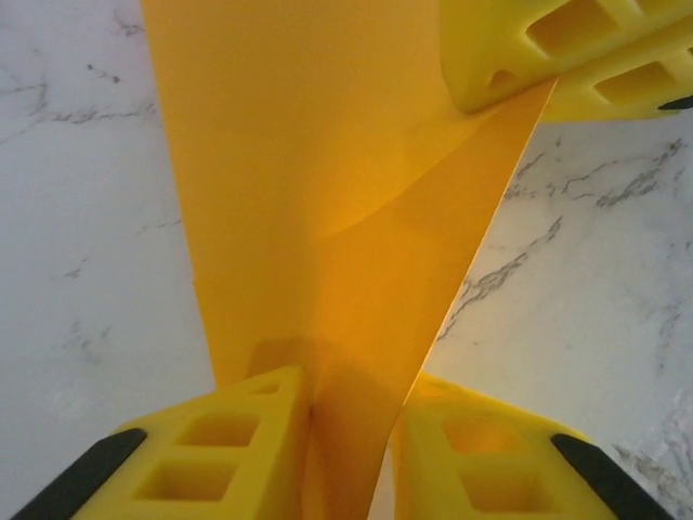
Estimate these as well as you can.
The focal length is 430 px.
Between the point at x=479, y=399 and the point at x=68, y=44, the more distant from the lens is the point at x=68, y=44.
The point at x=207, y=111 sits 5 inches from the camera.
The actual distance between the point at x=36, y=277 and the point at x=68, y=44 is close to 3 inches.
